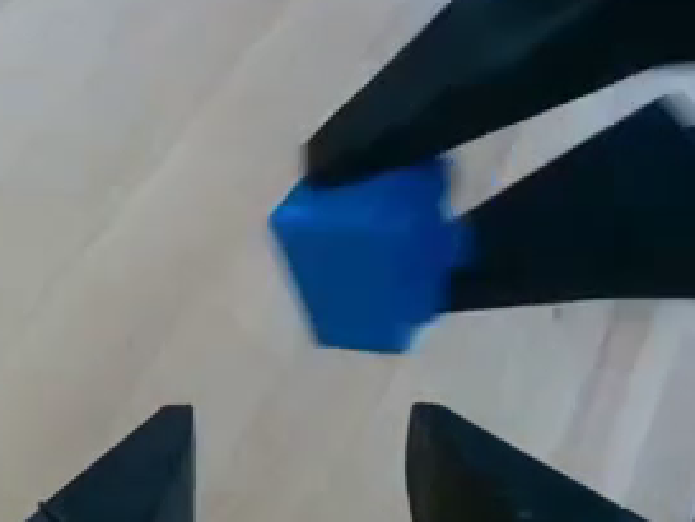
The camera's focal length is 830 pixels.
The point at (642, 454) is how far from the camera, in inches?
The camera is separated from the point at (642, 454) by 18 inches.
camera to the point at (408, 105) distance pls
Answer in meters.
The point at (408, 105) has a depth from the camera of 0.15 meters.
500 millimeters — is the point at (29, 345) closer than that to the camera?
yes
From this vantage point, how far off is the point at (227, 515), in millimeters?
In camera coordinates, the point at (227, 515) has a depth of 325 millimeters.
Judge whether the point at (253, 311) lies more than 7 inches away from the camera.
yes
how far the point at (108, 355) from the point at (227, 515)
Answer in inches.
The distance from the point at (108, 355) to the point at (227, 515) is 3 inches.
